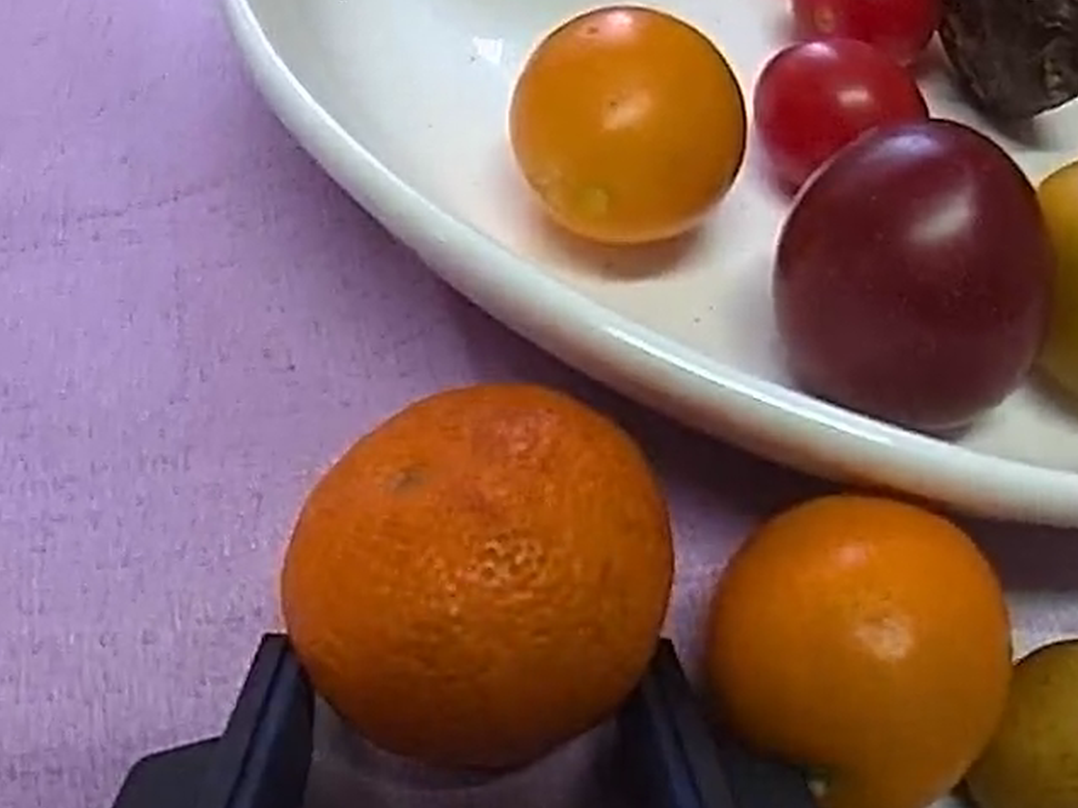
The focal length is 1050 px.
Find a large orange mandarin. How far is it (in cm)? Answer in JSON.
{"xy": [476, 569], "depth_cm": 9.9}
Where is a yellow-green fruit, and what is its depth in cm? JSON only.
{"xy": [1065, 739], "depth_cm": 10.5}
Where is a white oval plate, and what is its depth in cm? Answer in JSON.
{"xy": [380, 56], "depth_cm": 18.6}
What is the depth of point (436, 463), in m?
0.108
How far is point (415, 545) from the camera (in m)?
0.102
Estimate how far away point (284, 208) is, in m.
0.174
